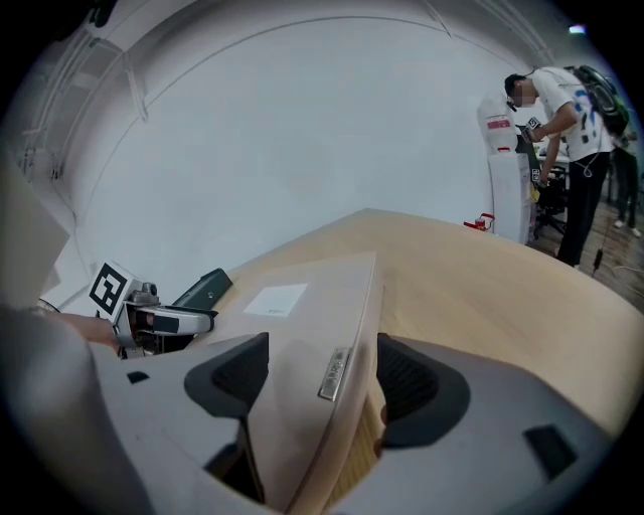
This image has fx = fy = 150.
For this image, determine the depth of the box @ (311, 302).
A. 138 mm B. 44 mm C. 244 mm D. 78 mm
A
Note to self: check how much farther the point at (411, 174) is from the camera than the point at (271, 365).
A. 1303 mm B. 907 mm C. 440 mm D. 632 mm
D
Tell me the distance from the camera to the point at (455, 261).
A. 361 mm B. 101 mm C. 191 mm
C
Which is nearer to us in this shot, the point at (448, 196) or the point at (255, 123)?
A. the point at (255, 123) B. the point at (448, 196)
A
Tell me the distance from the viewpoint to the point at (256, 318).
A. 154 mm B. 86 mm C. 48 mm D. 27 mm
A
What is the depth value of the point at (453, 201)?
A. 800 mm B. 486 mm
A
